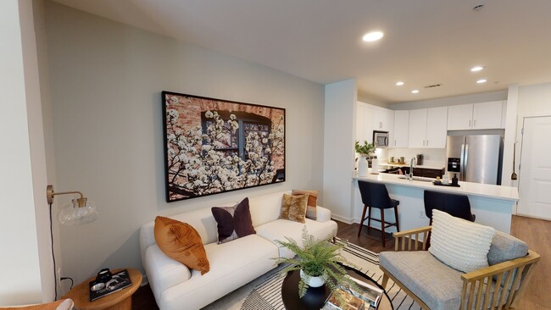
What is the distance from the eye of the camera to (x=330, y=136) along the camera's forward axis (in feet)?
13.4

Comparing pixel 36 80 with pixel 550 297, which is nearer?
pixel 36 80

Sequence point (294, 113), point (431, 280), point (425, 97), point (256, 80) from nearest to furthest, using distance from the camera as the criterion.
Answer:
point (431, 280), point (256, 80), point (294, 113), point (425, 97)

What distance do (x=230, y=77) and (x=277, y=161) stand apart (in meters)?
1.38

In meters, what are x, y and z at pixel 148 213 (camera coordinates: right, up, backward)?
(-1.31, -0.60, -2.22)

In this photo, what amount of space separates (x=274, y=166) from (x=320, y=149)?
1.21m

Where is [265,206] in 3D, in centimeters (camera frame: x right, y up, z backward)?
(-13, -71, -295)

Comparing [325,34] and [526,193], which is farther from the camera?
[526,193]

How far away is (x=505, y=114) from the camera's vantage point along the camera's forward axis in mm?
4312

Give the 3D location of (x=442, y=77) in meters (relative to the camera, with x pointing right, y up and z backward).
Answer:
(2.79, 1.29, -3.57)

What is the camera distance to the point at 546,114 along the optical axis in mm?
3992

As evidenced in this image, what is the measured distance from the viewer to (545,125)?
4012mm

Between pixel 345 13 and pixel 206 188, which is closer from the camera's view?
pixel 345 13

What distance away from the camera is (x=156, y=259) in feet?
5.87

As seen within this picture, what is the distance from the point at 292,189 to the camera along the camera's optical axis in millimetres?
3658

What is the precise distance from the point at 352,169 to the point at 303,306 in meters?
2.73

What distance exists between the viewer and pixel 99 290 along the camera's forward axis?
1.50 m

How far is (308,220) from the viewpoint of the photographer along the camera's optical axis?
116 inches

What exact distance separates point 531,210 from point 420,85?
3319 millimetres

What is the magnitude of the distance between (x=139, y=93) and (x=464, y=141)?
6.09 metres

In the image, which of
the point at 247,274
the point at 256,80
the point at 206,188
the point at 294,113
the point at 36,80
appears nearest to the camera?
the point at 36,80

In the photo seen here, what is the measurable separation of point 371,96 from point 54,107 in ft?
18.0

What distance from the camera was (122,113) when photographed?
204 cm
